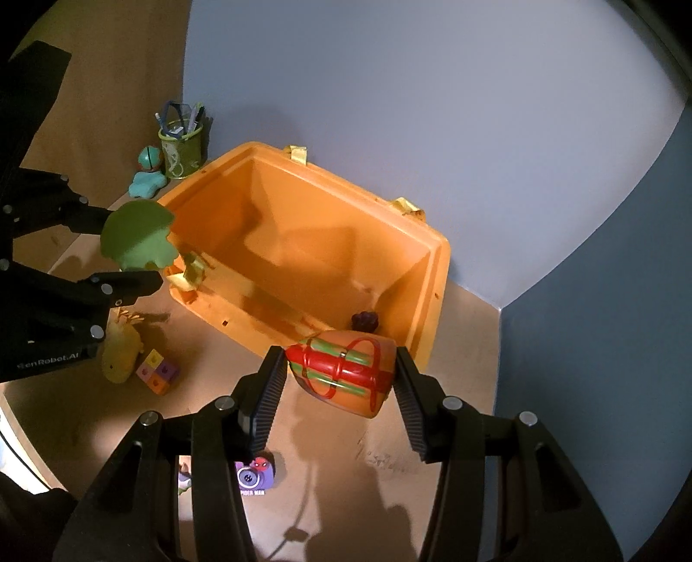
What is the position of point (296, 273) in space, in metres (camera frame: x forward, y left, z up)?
(0.399, 0.069, 0.024)

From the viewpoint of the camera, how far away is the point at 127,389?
0.783 ft

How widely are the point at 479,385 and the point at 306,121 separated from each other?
530 mm

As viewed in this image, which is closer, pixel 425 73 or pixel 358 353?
pixel 358 353

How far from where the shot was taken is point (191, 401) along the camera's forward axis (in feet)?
0.88

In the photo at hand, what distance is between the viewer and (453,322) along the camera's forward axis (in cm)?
44.6

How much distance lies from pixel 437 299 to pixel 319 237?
203 mm

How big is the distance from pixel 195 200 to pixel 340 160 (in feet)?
0.83

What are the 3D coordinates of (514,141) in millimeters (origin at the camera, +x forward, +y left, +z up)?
(270, -244, 209)

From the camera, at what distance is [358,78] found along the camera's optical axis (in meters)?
0.29

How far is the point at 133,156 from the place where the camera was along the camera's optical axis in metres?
0.35

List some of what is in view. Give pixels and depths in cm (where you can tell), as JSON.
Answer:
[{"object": "green pen cup", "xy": [180, 151], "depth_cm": 38.8}, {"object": "purple Spider-Man toy", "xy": [255, 476], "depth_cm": 23.2}, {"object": "coloured cube block", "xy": [161, 370], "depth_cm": 26.5}, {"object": "open orange bin", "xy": [437, 277], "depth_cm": 28.3}, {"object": "small dark toy", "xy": [366, 321], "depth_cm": 36.1}, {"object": "green soft toy", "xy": [136, 236]}]

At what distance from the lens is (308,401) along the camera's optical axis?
31.2cm

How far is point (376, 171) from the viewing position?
40.0cm

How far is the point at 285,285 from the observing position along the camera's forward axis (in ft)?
1.26

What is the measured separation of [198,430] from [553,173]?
0.47 meters

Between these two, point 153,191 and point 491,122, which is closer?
point 491,122

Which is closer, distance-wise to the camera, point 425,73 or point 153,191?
point 425,73
